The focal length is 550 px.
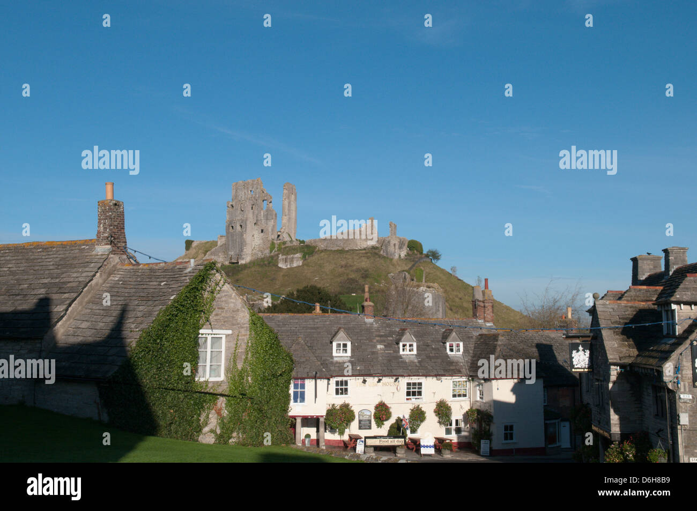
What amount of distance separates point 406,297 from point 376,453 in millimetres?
39328

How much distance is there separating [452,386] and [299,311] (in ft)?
90.1

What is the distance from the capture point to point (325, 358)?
3631 cm

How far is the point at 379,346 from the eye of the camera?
3822cm

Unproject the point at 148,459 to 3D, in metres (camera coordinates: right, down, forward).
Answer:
(-4.34, 4.43, 11.89)

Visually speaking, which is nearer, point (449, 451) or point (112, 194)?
point (112, 194)

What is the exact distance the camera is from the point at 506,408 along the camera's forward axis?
35.9 m

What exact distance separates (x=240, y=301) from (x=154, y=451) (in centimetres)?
717

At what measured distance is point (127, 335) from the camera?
674 inches

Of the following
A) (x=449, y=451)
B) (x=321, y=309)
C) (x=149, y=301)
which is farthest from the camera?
(x=321, y=309)

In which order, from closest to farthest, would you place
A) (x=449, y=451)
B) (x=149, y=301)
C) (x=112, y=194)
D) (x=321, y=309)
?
(x=149, y=301), (x=112, y=194), (x=449, y=451), (x=321, y=309)

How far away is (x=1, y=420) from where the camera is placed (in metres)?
15.2

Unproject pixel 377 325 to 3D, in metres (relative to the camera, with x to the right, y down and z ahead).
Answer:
(2.09, 5.08, 39.84)

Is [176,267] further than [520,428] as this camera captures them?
No

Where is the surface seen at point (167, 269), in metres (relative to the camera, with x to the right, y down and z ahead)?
(-6.69, 0.54, 20.22)

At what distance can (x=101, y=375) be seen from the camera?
52.4ft

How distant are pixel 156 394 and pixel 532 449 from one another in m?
27.7

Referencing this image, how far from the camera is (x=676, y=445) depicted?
17703 millimetres

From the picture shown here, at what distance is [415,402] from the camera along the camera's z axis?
3644 centimetres

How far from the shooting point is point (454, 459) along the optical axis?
3212 centimetres

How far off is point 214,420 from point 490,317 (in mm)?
30388

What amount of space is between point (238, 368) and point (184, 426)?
2.66 metres
